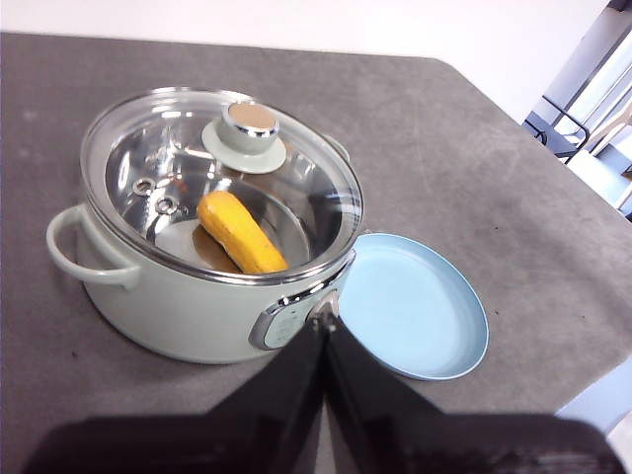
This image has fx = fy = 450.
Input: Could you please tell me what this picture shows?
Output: It shows a pale pot with a clear lid and a yellow, elongated item visible through it, next to a light-blue plate on a dark tabletop.
Input: Which one is deeper in the image, the steamer at (198, 307) or the corn at (239, 234)?
Output: the corn
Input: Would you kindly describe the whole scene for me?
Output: A pale pot with side handles and a clear, metal-rimmed lid sits on a dark grey-brown table, with a yellow, elongated item visible through the lid. A round light-blue plate lies beside the pot on its right. Dark, blurry gripper parts reach in from the bottom, and some dark and light furniture-like shapes can be seen beyond the table at the upper right.
Input: Say how far the spot at pixel (544, 40) is from the spot at pixel (531, 142).
Output: 56.1 cm
Input: Length of the straight line joining the steamer at (198, 307) and the corn at (239, 234)?
Output: 9.6 cm
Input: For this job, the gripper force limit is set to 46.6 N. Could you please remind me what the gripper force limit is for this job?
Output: It is 46.6 N.
Input: which of the spot at pixel (267, 387) and the spot at pixel (385, 73) does the camera see from farther away
Output: the spot at pixel (385, 73)
